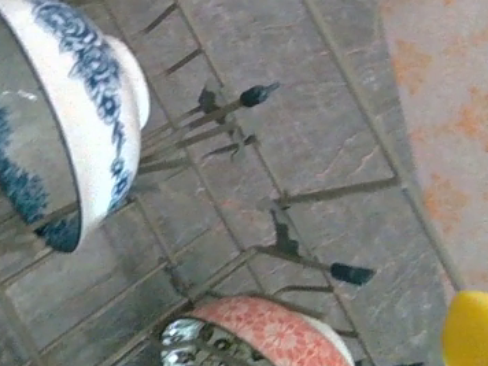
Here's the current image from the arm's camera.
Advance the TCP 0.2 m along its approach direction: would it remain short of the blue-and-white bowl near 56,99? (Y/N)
N.
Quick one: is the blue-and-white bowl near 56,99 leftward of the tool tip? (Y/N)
Y.
